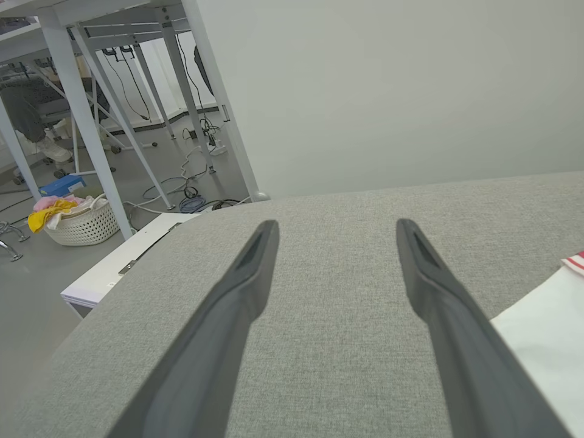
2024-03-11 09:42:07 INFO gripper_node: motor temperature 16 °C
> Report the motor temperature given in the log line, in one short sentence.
The motor temperature is 16 °C.
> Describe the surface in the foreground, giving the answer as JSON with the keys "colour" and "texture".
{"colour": "grey", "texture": "speckled, fabric-like"}
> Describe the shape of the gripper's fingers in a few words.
Long, with narrow rounded tips
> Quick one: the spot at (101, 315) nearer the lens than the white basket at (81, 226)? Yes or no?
Yes
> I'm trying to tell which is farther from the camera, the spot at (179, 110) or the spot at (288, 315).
The spot at (179, 110)
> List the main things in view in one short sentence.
There are two dark gripper fingers, a grey surface, a white cloth with a red stripe, a pale panel, a basket, cables and table legs.
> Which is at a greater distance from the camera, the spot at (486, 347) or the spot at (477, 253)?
The spot at (477, 253)
